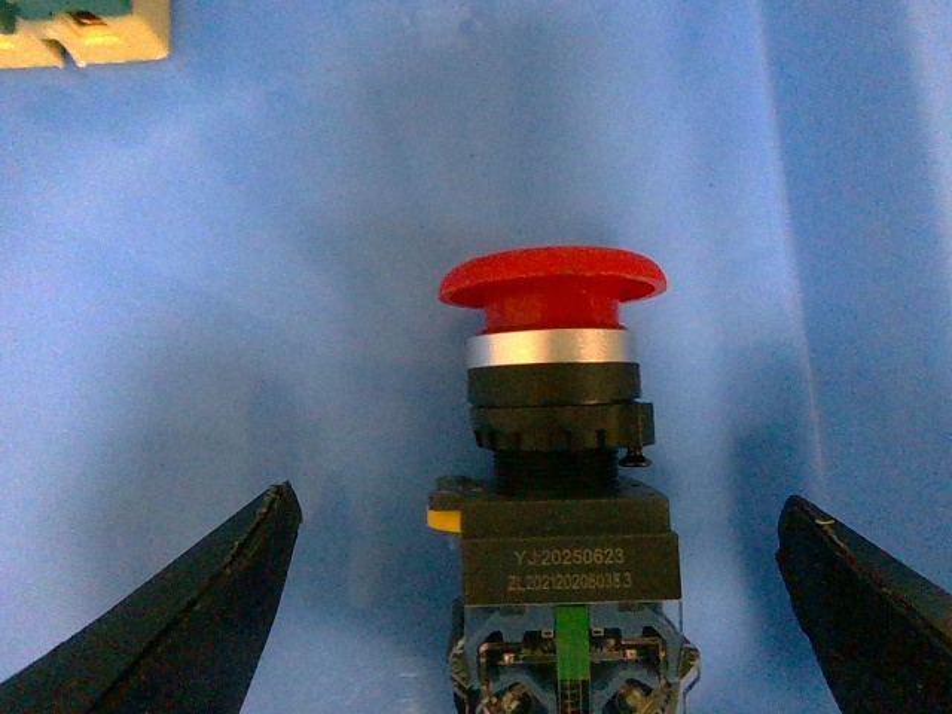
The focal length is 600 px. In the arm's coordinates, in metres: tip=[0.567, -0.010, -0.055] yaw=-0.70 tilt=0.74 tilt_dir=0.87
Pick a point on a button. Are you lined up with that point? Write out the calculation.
Button: at (555, 430)
Going straight down, the gripper lands at: (527, 490)
Offset right in the picture ≈ 0.002 m
Offset up in the picture ≈ 0.010 m
Picture right, in the arm's axes = (cos(yaw), sin(yaw)) = (cos(-0.70), sin(-0.70)) = (0.765, -0.644)
Picture up, in the arm's axes = (-sin(yaw), cos(yaw)) = (0.644, 0.765)
Move = offset right * picture right + offset up * picture up = 0.002 * (0.765, -0.644) + 0.010 * (0.644, 0.765) = (0.008, 0.006) m
New position = tip + move = (0.567, -0.010) + (0.008, 0.006) = (0.575, -0.004) m
Distance to move = sqrt(0.008^2 + 0.006^2) = 0.010 m
Lined up (within 0.02 m)? 0.010 < 0.02, so yes
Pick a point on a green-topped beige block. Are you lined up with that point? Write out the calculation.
Green-topped beige block: at (84, 30)
Going straight down, the gripper lands at: (527, 490)
Offset right in the picture ≈ -0.089 m
Offset up in the picture ≈ 0.089 m
Picture right, in the arm's axes = (cos(yaw), sin(yaw)) = (cos(-0.70), sin(-0.70)) = (0.765, -0.644)
Picture up, in the arm's axes = (-sin(yaw), cos(yaw)) = (0.644, 0.765)
Move = offset right * picture right + offset up * picture up = -0.089 * (0.765, -0.644) + 0.089 * (0.644, 0.765) = (-0.011, 0.125) m
New position = tip + move = (0.567, -0.010) + (-0.011, 0.125) = (0.556, 0.115) m
Distance to move = sqrt((-0.011)^2 + 0.125^2) = 0.125 m
Lined up (within 0.02 m)? 0.125 >= 0.02, so no
